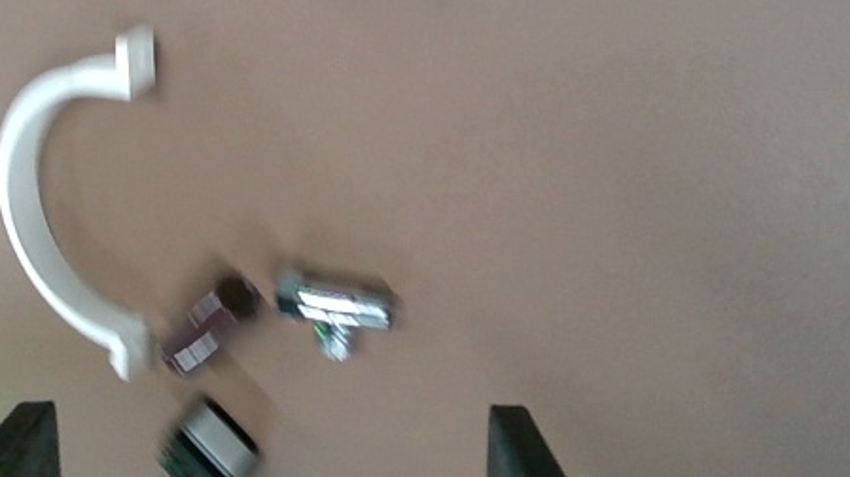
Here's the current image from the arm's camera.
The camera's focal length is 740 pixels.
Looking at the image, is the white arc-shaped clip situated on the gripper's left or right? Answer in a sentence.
The lateral correction needed for the white arc-shaped clip is to the left.
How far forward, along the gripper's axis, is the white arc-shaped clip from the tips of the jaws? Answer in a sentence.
Counting only the direction the gripper points, the white arc-shaped clip is ahead of the jaw tips by 210 mm.
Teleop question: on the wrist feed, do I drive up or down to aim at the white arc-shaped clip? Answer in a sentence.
In the camera picture, the vertical way to aim at the white arc-shaped clip is up.
